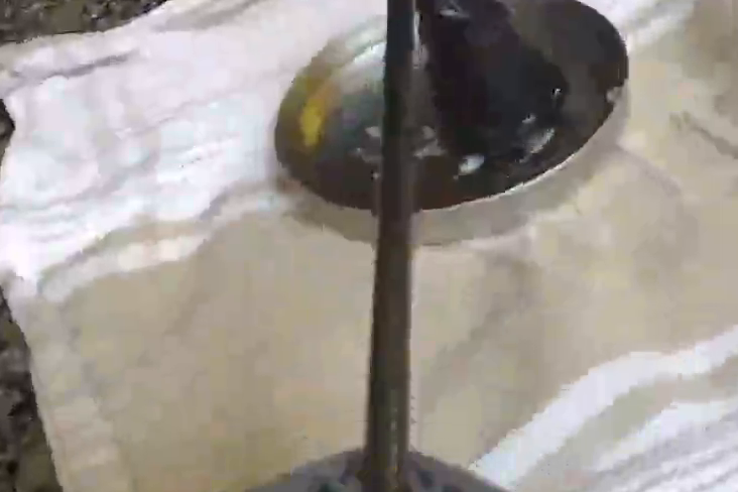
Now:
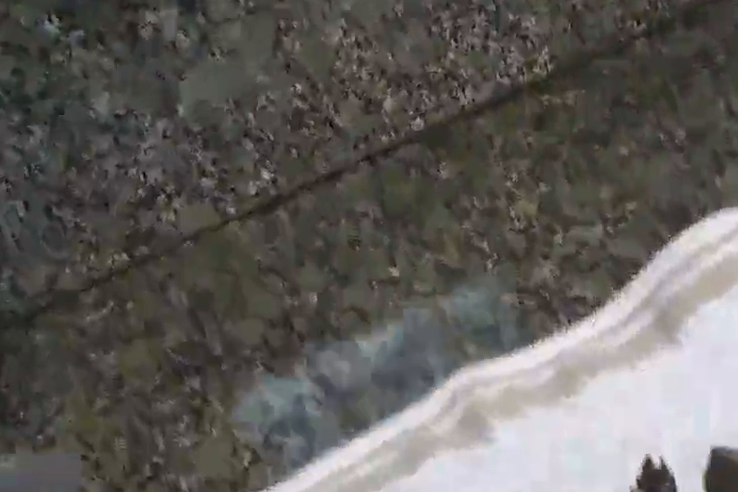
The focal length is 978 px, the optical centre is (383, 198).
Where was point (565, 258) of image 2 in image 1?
out of view
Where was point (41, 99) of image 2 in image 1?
out of view
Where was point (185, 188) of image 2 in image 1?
out of view
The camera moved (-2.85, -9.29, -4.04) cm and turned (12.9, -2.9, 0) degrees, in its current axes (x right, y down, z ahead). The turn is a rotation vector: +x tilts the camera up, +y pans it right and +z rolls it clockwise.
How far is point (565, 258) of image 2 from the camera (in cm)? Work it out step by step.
Same point in image 1: out of view, so can't triangulate
Depth by eye: about 45.5 cm
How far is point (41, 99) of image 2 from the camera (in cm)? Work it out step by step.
Same point in image 1: out of view, so can't triangulate
Depth by eye: about 53.4 cm
